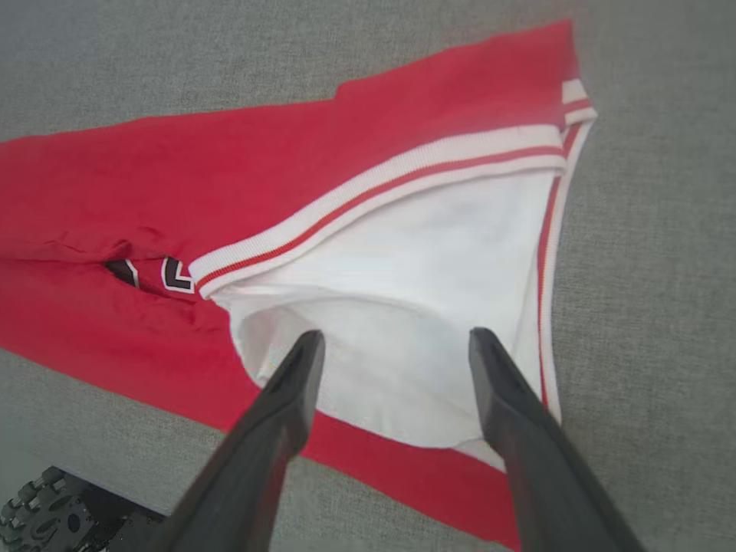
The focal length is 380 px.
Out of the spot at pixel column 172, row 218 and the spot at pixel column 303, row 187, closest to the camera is the spot at pixel column 303, row 187.
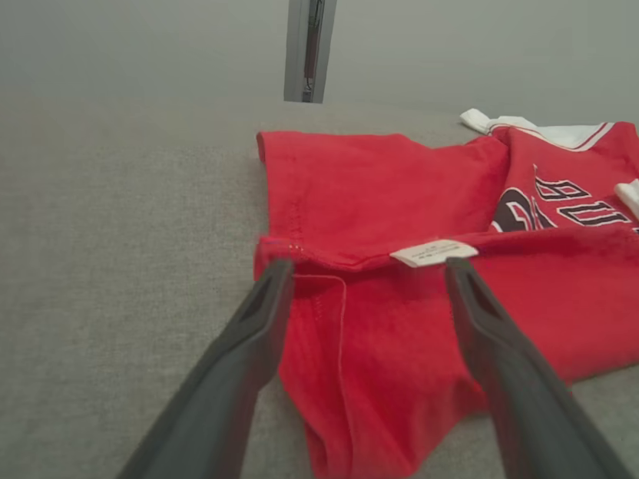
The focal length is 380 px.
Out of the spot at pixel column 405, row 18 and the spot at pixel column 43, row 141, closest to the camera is the spot at pixel column 43, row 141.
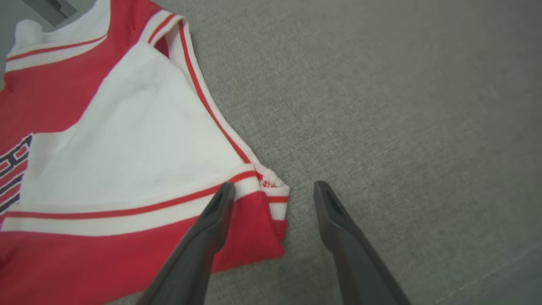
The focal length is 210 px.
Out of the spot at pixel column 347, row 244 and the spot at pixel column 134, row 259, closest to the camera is the spot at pixel column 347, row 244.
